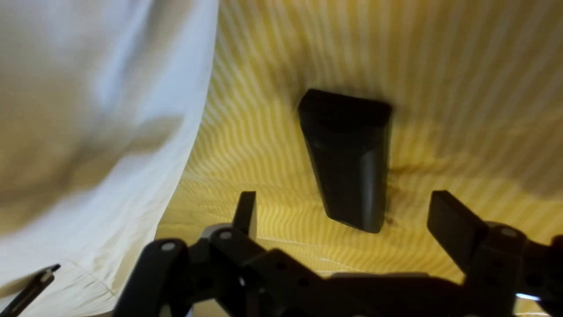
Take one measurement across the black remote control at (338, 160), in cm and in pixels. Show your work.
Actual size ≈ 5.0 cm
Edges: (310, 158), (388, 164)
Size in pixels = √((388 - 310)² + (164 - 158)²) = 78 px
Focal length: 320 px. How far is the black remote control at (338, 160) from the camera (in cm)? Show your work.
Distance = focal length × actual size / size in pixels = 320 × 5.0 / 78 = 20.5 cm
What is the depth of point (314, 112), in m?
0.182
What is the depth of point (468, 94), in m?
0.147
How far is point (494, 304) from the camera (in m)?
0.073
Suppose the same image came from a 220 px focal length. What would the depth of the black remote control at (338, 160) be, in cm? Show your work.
Distance = focal length × actual size / size in pixels = 220 × 5.0 / 78 = 14.1 cm
